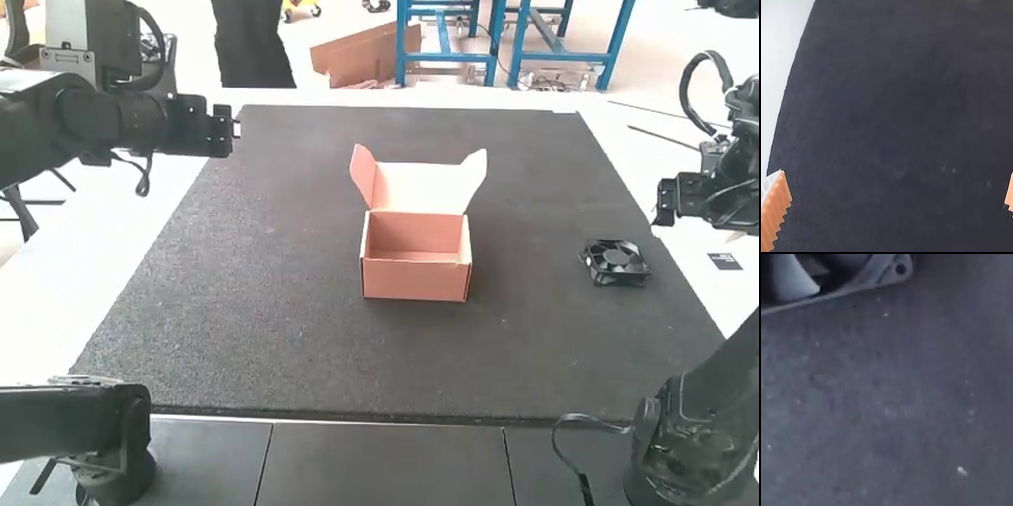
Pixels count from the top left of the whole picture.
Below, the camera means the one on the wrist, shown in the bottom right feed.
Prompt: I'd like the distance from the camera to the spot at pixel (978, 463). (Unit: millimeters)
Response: approx. 259 millimeters

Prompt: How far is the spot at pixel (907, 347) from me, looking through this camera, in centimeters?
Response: approx. 25.5 centimeters

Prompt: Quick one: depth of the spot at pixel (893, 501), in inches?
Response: approx. 10.3 inches

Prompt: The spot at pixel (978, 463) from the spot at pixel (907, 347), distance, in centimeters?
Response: approx. 6.4 centimeters

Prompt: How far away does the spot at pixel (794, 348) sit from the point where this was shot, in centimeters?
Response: approx. 25.6 centimeters

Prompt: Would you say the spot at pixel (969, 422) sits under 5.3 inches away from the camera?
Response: no

